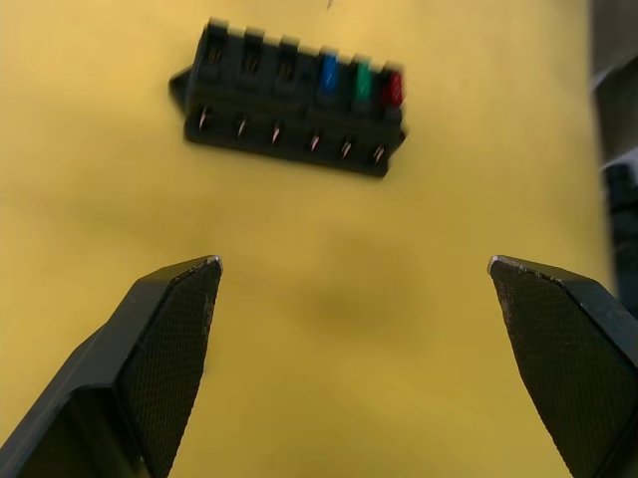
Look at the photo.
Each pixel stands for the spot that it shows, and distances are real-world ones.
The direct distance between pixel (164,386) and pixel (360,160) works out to 12.9 centimeters.
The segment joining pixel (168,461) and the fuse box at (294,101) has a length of 12.8 centimeters.
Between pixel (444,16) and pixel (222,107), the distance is 18.2 centimeters.
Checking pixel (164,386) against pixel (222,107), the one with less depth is pixel (164,386).
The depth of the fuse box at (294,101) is 15.6 centimeters.
